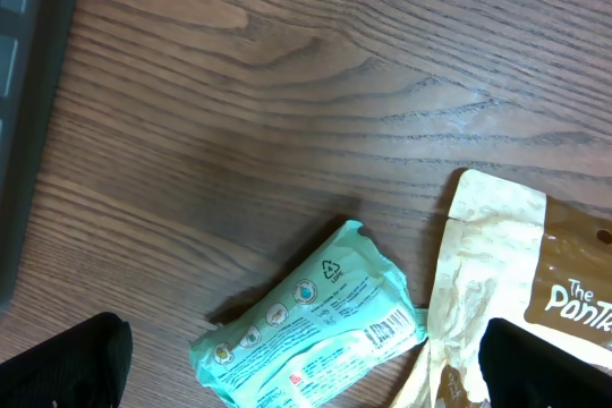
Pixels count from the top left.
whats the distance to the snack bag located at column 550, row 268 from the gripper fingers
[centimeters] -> 14.0 cm
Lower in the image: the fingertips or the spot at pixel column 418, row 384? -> The spot at pixel column 418, row 384
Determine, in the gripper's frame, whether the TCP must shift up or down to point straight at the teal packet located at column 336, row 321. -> Down
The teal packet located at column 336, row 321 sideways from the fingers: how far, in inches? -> Right: 0.8 in
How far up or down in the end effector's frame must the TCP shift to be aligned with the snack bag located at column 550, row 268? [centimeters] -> Down: 3.0 cm
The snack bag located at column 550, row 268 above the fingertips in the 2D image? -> Yes
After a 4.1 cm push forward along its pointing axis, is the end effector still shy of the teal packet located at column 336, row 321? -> Yes
